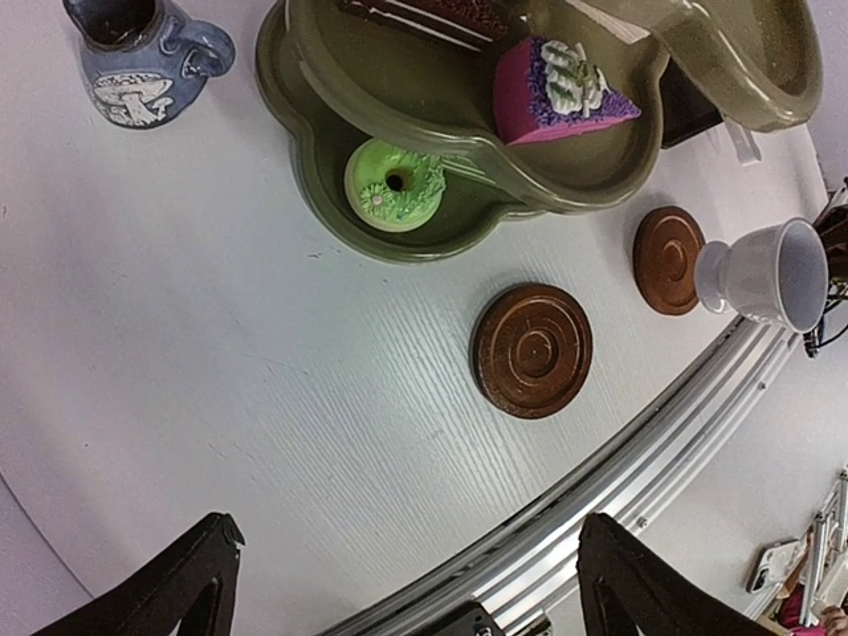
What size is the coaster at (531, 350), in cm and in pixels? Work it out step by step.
Real size ≈ 10.7 cm
Opposite edges: (531, 285), (531, 418)
Size in pixels = 418 - 285 = 133 px
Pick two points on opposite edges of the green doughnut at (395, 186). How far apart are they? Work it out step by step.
Real size ≈ 6.7 cm
Opposite edges: (344, 175), (440, 201)
Size in pixels = √((440 - 344)² + (201 - 175)²) = 99 px
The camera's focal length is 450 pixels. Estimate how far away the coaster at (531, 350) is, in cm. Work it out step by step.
Depth = focal length · real size / size in pixels = 450 · 10.7 / 133 = 36.2 cm
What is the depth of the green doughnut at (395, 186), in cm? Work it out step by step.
Depth = focal length · real size / size in pixels = 450 · 6.7 / 99 = 30.5 cm
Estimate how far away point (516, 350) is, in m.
0.348
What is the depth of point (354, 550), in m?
0.325
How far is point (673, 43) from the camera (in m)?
0.096
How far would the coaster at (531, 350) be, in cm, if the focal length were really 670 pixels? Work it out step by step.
Depth = focal length · real size / size in pixels = 670 · 10.7 / 133 = 53.9 cm
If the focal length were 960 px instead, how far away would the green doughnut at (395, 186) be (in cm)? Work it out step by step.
Depth = focal length · real size / size in pixels = 960 · 6.7 / 99 = 65.0 cm
